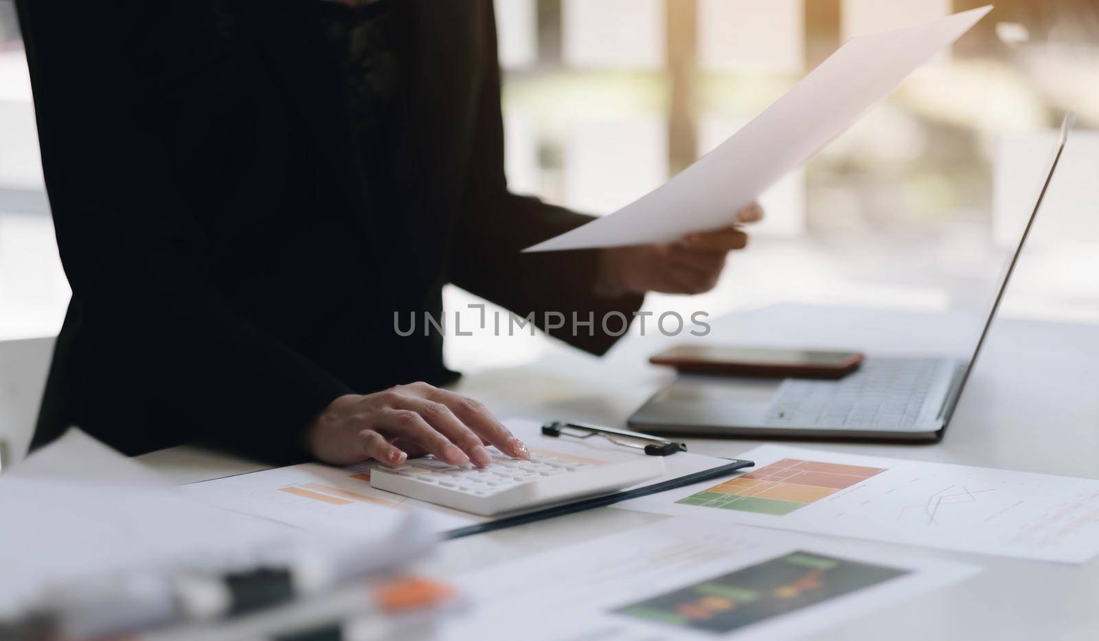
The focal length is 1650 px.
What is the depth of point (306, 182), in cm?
103.1
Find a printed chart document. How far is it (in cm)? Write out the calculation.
Pixel: (773, 139)
Endpoints: (529, 251), (990, 7)
Span in pixels = sqrt((990 - 529)^2 + (251 - 7)^2) = 522 px
Actual span: about 29.8 cm
Depth = focal length * actual span / span in pixels = 1650 * 29.8 / 522 = 94.2 cm
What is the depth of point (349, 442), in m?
0.854
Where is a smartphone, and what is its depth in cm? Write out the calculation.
Pixel: (758, 361)
Endpoints: (651, 358), (860, 363)
Span in pixels = sqrt((860 - 651)^2 + (363 - 358)^2) = 209 px
Actual span: about 14.0 cm
Depth = focal length * actual span / span in pixels = 1650 * 14.0 / 209 = 110.5 cm
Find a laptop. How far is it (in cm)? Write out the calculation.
Pixel: (833, 400)
Endpoints: (639, 430), (998, 308)
Span in pixels = sqrt((998 - 639)^2 + (430 - 308)^2) = 379 px
Actual span: about 22.8 cm
Depth = focal length * actual span / span in pixels = 1650 * 22.8 / 379 = 99.3 cm
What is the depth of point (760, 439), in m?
0.933
